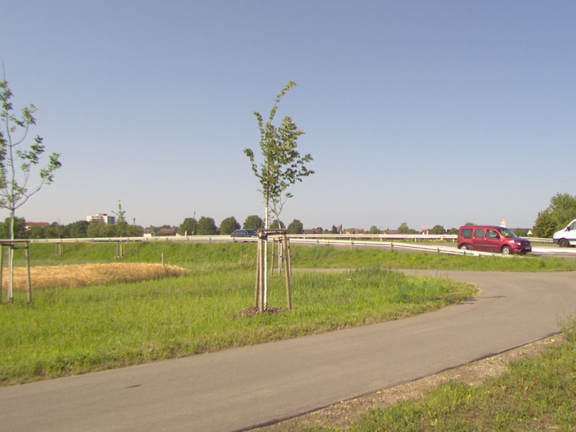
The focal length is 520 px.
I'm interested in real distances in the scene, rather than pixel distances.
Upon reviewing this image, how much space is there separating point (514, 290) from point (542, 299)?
7.74 ft

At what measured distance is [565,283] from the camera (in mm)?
15946

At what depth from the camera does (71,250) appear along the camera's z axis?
68306 mm

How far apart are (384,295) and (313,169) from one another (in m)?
4.00

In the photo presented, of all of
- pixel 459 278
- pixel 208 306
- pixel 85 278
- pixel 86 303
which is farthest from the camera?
pixel 85 278

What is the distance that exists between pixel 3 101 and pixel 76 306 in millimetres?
5479

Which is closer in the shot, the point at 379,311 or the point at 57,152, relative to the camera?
the point at 379,311

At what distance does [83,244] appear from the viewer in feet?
226

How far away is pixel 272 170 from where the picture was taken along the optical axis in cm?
1095

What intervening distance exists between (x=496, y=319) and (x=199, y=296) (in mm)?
9114

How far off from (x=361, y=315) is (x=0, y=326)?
22.1 ft

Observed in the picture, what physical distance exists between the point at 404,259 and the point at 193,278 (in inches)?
576

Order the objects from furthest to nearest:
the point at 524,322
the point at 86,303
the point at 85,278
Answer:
the point at 85,278 → the point at 86,303 → the point at 524,322

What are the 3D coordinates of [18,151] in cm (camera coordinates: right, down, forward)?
(-729, -168, 1452)

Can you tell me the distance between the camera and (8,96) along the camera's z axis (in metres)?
14.0

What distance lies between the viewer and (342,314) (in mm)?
10397

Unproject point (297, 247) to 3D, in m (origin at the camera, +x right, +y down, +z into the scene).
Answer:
(0.83, 2.42, 41.34)

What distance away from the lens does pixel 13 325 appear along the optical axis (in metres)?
10.4

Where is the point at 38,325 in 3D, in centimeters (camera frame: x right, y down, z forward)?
(-492, 209, 1050)

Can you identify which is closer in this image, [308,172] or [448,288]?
[308,172]

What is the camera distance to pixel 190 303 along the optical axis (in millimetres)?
14112

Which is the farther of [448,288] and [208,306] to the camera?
[448,288]

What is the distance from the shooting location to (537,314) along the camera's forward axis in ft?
33.9
